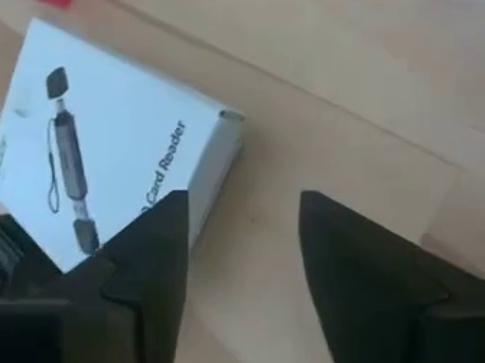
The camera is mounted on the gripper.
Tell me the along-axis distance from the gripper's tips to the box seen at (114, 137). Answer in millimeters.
61
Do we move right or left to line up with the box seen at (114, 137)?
left
